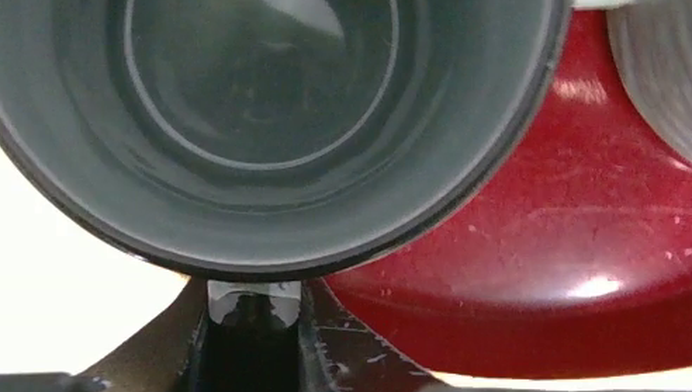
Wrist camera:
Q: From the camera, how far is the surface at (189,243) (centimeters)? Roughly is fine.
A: 10 cm
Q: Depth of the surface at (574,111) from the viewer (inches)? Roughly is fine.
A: 7 in
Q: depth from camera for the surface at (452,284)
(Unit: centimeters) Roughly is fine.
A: 18 cm
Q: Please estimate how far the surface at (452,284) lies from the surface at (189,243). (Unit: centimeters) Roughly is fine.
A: 11 cm
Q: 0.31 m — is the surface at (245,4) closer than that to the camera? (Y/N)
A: Y
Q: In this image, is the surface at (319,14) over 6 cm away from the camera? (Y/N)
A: Y
